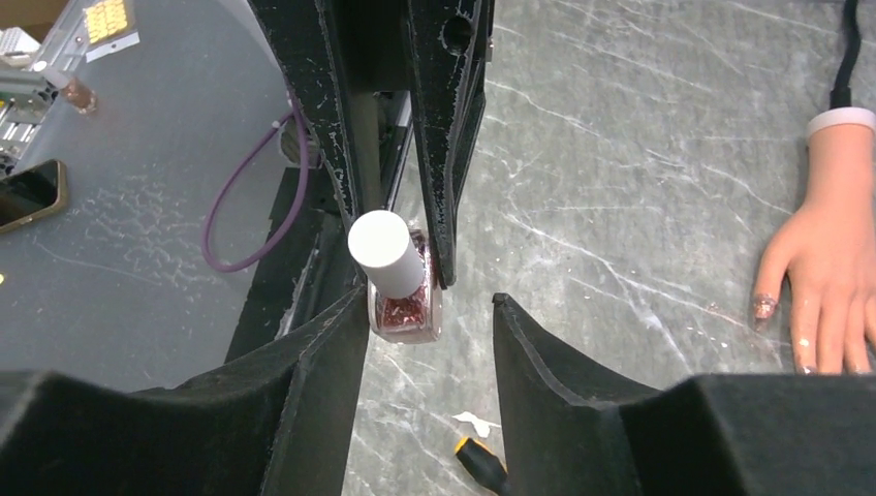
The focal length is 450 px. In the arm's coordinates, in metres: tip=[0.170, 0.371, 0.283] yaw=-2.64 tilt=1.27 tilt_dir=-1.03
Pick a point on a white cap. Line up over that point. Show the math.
White cap: at (384, 253)
Going straight down, the gripper lands at: (428, 302)
Gap right in the picture ~ -0.003 m
Gap up in the picture ~ 0.001 m
Picture right, in the arm's axes = (cos(yaw), sin(yaw)) = (cos(-2.64), sin(-2.64)) = (-0.877, -0.481)
Picture up, in the arm's axes = (-sin(yaw), cos(yaw)) = (0.481, -0.877)
Move = gap right * picture right + gap up * picture up = -0.003 * (-0.877, -0.481) + 0.001 * (0.481, -0.877) = (0.003, 0.001) m
Goal = tip + move = (0.170, 0.371) + (0.003, 0.001) = (0.173, 0.372) m
Distance to move = sqrt(0.003**2 + 0.001**2) = 0.003 m
Lined up already (within 0.02 m)? 0.003 < 0.02, so yes
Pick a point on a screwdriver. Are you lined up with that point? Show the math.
Screwdriver: at (481, 464)
Going straight down, the gripper lands at: (428, 302)
Gap right in the picture ~ 0.000 m
Gap up in the picture ~ -0.063 m
Picture right, in the arm's axes = (cos(yaw), sin(yaw)) = (cos(-2.64), sin(-2.64)) = (-0.877, -0.481)
Picture up, in the arm's axes = (-sin(yaw), cos(yaw)) = (0.481, -0.877)
Move = gap right * picture right + gap up * picture up = 0.000 * (-0.877, -0.481) + (-0.063) * (0.481, -0.877) = (-0.030, 0.055) m
Goal = tip + move = (0.170, 0.371) + (-0.030, 0.055) = (0.140, 0.426) m
Distance to move = sqrt((-0.030)**2 + 0.055**2) = 0.063 m
Lined up (within 0.02 m)? 0.063 >= 0.02, so no
